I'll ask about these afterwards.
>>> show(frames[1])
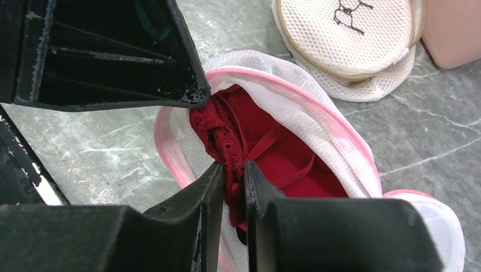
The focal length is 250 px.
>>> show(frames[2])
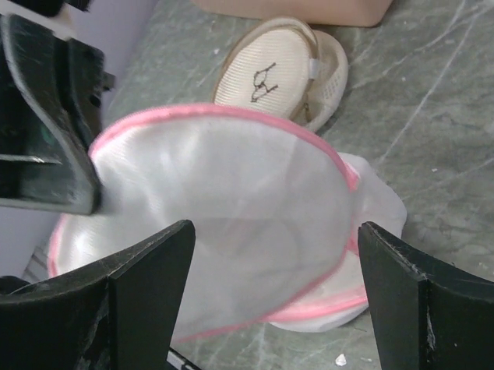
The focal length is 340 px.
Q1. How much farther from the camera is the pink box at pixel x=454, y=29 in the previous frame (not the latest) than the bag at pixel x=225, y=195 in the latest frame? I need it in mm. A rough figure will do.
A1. 126 mm.

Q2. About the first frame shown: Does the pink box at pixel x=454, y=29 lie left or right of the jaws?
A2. Right.

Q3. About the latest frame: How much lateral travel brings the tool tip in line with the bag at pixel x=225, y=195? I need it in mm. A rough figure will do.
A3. 21 mm left.

